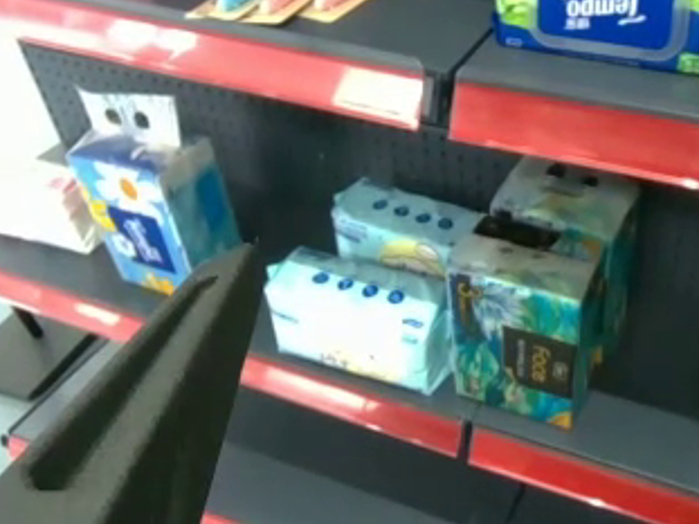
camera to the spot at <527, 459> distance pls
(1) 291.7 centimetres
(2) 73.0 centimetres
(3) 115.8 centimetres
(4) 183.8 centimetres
2
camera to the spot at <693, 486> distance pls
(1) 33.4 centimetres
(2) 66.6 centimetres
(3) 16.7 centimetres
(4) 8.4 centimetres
2
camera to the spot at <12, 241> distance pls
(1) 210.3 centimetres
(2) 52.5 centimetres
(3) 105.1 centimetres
3
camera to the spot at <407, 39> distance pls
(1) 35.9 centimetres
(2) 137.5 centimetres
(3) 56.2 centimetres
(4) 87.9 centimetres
3
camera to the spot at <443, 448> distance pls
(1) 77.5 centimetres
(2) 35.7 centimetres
1
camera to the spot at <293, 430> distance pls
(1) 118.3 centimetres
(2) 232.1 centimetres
1
